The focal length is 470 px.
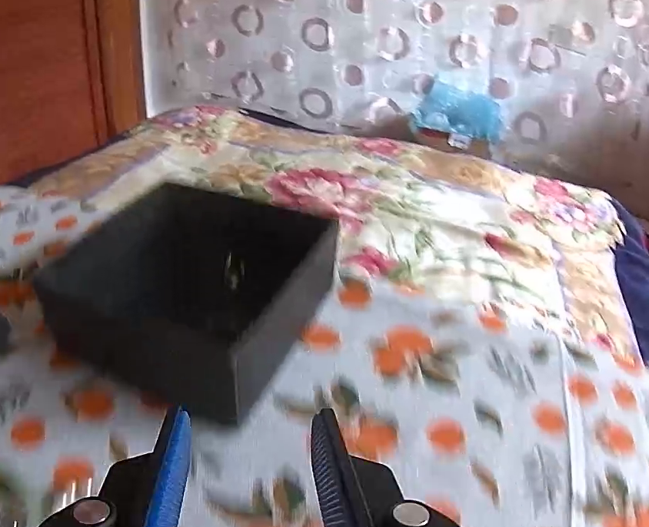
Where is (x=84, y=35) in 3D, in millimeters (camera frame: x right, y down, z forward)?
(-633, -656, 1088)

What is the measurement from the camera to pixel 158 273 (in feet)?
1.00

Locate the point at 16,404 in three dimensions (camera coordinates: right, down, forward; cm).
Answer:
(-16.4, 7.4, 20.8)

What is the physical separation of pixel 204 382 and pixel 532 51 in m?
1.94

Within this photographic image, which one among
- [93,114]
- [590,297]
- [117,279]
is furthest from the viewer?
[93,114]

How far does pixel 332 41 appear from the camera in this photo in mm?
1862

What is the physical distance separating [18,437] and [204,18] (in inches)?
85.23

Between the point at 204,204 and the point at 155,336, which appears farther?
the point at 204,204

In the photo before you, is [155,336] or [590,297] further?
[590,297]

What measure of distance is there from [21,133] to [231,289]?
1017 millimetres

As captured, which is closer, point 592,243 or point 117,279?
point 117,279

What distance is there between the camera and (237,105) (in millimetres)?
2129

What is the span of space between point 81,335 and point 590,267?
1.02 m

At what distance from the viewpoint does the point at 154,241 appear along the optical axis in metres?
0.31

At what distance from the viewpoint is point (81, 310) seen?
206 millimetres

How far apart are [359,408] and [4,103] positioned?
1.11 m

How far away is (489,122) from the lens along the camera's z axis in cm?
177.8

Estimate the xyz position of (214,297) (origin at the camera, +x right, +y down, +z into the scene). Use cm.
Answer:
(-7.0, 2.1, 29.4)

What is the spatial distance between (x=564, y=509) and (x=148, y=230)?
0.30 metres

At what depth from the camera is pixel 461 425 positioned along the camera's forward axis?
0.23 meters

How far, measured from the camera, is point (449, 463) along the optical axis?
21.0 centimetres

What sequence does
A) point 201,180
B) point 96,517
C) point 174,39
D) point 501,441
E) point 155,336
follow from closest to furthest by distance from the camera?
point 96,517 → point 155,336 → point 501,441 → point 201,180 → point 174,39

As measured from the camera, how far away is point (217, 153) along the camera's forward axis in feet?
4.08
